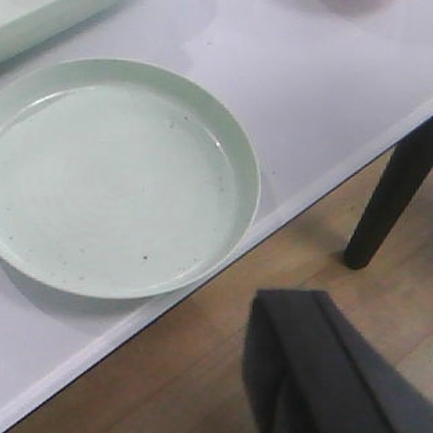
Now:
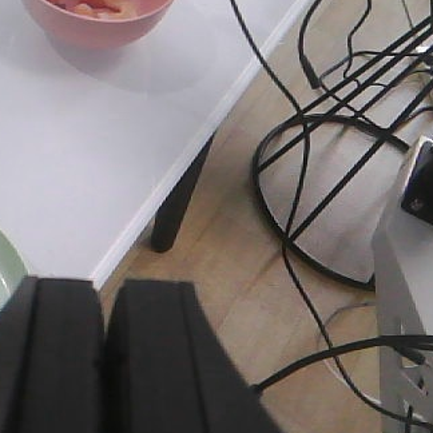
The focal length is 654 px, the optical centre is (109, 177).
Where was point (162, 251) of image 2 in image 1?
[354, 268]
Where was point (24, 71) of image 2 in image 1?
[277, 2]
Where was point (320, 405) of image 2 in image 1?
out of view
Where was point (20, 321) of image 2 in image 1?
on the gripper
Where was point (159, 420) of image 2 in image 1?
on the gripper
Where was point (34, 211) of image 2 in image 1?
[264, 118]
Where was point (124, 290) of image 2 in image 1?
on the gripper
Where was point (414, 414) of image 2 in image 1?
out of view
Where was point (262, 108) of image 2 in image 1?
out of view
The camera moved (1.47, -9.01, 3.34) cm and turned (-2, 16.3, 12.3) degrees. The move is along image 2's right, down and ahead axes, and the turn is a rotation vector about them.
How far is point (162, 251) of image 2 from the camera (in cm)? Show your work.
In image 1: (354, 268)
Lens distortion: small
Corrected for the turn = (354, 268) rotated by (2, -16.3, -12.3) degrees = (169, 208)
Disparity in y = 208 - 251 = -43 px
Pixels from centre = 208 - 177 = 31 px
Depth = (focal length × move down - pixels from centre × move ahead) / disparity = (654 × (-9.01) - 31 × 3.34) / (-43) = (-5892.54 - 103.54) / (-43) = -5996.08 / (-43) = 139.4 cm
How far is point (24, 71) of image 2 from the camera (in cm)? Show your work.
In image 1: (277, 2)
Lens distortion: small
Corrected for the turn = (277, 2) rotated by (2, -16.3, -12.3) degrees = (47, -30)
Disparity in y = -30 - 71 = -101 px
Pixels from centre = -30 - 177 = -207 px
Depth = (focal length × move down - pixels from centre × move ahead) / disparity = (654 × (-9.01) - (-207) × 3.34) / (-101) = (-5892.54 - (-691.38)) / (-101) = -5201.16 / (-101) = 51.5 cm
